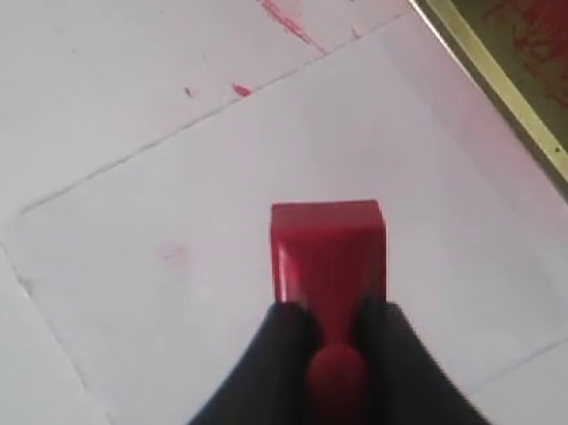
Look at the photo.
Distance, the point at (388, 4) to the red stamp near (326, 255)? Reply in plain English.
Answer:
I get 104mm.
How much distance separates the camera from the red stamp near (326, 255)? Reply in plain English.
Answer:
Estimated at 112mm.
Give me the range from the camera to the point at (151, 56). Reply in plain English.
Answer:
It's 194mm away.
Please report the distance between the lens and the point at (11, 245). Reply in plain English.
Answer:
The camera is 205mm from the point at (11, 245).
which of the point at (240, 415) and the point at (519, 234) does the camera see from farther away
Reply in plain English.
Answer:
That would be the point at (519, 234).
